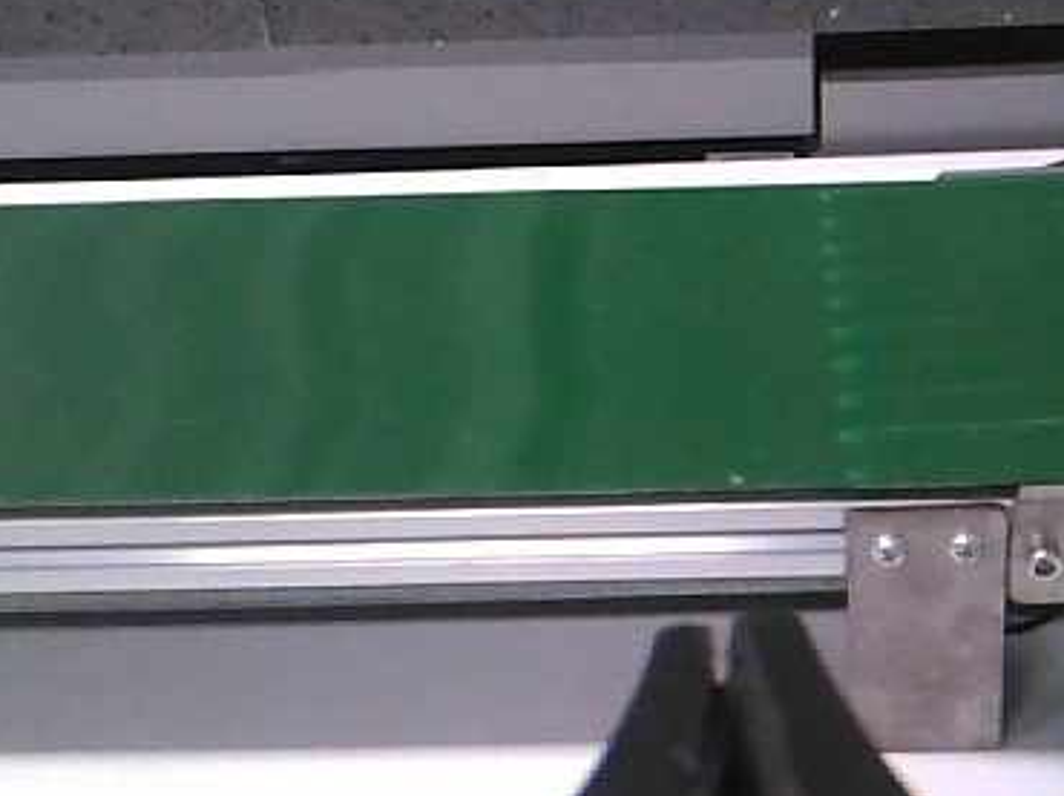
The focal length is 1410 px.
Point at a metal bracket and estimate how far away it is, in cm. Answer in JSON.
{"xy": [927, 567], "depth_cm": 29.6}
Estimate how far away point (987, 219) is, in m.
0.39
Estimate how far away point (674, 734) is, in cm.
9.2
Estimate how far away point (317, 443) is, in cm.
31.5
